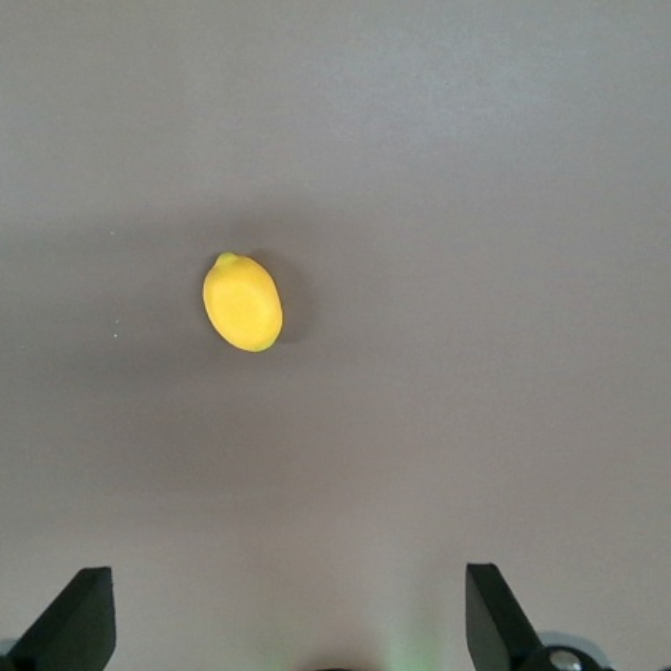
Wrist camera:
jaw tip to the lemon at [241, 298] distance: 36.7 centimetres
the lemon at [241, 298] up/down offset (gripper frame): 7.0 centimetres up
